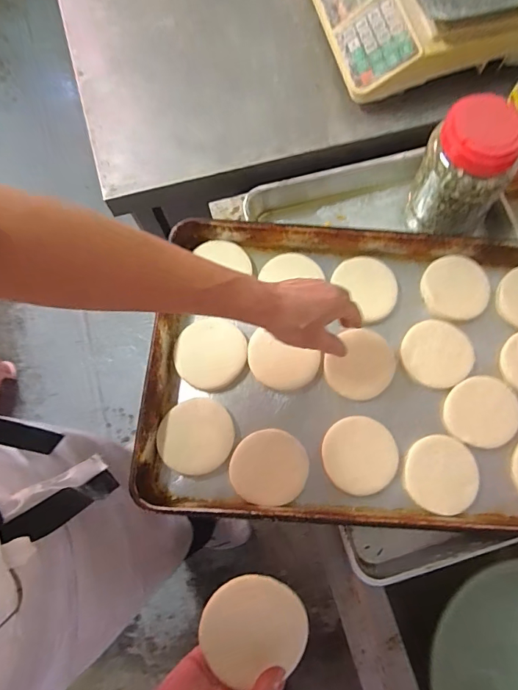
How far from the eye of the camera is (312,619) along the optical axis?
1.18m

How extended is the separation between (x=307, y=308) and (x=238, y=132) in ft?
1.59

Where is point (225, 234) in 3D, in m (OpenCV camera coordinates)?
(-0.043, -0.155, 0.640)

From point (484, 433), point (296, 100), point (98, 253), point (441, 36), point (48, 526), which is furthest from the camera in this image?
point (296, 100)

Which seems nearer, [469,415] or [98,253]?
[98,253]

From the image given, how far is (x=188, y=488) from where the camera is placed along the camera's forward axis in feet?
1.78

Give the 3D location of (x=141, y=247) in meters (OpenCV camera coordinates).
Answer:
(-0.092, -0.075, 0.360)

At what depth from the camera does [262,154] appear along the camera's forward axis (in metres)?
0.75

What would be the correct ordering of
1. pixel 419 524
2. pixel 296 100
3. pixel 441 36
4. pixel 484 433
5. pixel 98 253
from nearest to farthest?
1. pixel 98 253
2. pixel 419 524
3. pixel 484 433
4. pixel 441 36
5. pixel 296 100

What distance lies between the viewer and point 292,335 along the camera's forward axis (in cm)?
44.8

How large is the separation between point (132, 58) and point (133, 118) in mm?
159

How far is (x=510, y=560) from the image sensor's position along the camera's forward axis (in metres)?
0.64

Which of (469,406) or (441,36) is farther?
(441,36)

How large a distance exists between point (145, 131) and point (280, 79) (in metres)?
0.28

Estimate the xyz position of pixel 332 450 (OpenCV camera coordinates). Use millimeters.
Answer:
(101, 146, 534)

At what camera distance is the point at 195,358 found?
592 millimetres

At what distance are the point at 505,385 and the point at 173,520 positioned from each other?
71.6cm

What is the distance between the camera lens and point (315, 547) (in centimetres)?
126.3

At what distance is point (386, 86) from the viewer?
740mm

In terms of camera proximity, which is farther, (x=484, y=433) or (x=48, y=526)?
(x=484, y=433)

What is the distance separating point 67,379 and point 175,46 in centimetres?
108.1

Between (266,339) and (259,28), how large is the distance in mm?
721

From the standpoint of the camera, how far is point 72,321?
160.4 cm
